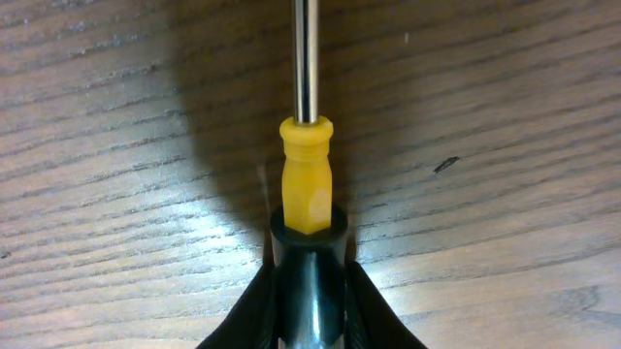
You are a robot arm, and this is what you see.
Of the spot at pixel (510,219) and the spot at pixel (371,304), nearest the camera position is the spot at pixel (371,304).
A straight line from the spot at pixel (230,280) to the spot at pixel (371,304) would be 49 mm long.
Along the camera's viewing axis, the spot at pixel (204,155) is 74 mm out.
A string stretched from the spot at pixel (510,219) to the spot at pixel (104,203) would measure 110 mm.
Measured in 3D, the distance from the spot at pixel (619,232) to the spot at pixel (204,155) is 120 mm.
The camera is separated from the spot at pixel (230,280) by 98 mm.
